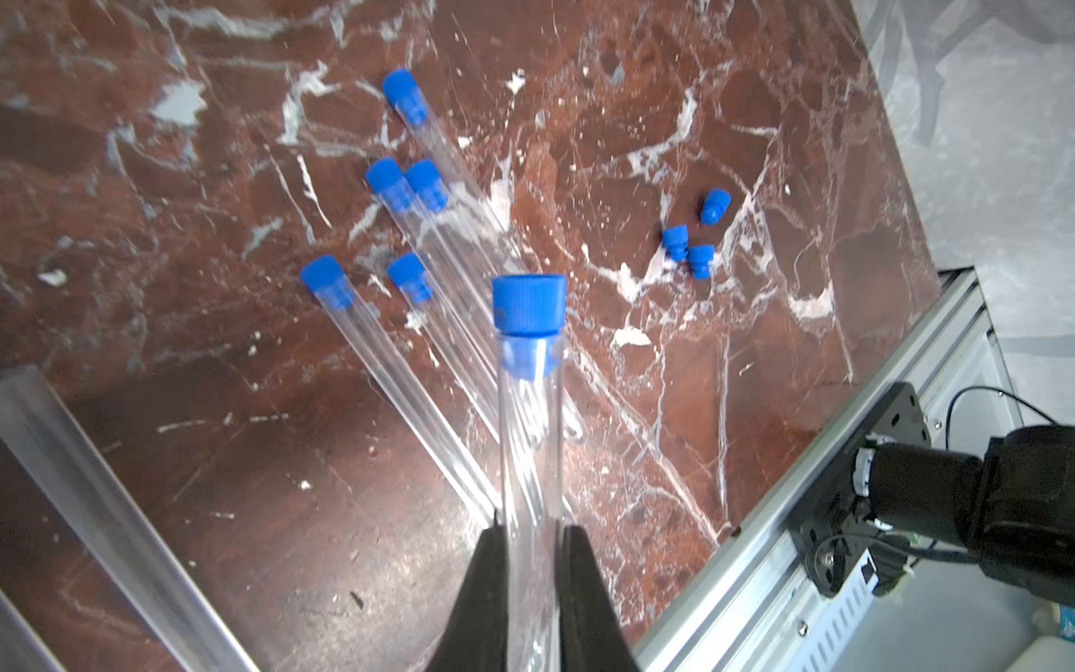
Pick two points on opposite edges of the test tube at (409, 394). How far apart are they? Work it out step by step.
Physical size ≈ 14.1 cm
Edges: (314, 261), (494, 512)
Apparent size = √((494 − 314)² + (512 − 261)²) = 309 px
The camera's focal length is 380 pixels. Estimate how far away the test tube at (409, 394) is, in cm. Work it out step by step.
Depth = focal length × physical size / apparent size = 380 × 14.1 / 309 = 17.3 cm
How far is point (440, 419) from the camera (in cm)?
18.7
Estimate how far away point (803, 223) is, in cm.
32.3
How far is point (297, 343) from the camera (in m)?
0.166
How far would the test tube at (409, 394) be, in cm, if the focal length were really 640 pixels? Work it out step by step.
Depth = focal length × physical size / apparent size = 640 × 14.1 / 309 = 29.2 cm
